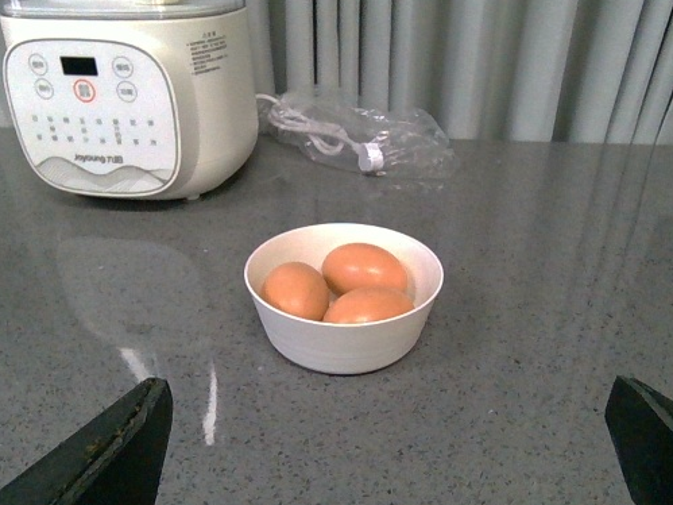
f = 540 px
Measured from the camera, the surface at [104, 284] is 39.9 cm away.
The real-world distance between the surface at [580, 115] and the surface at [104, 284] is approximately 63.0 cm.
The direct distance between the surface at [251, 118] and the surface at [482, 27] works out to 31.3 cm.
